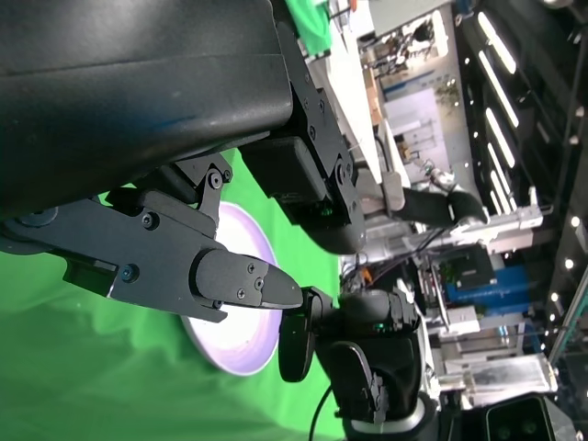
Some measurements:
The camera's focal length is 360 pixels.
**I want to know how far the point at (460, 134) is from the camera.**
The camera is 5.53 m from the point at (460, 134).

**what's the real distance the plate located at (241, 338) to the point at (173, 58)**
Around 0.40 m.

**Is the separation between the plate located at (241, 338) and the camera under 0.26 m? Return a boolean.**
false

**The point at (429, 130) is how far from the camera?**
About 5.53 m.

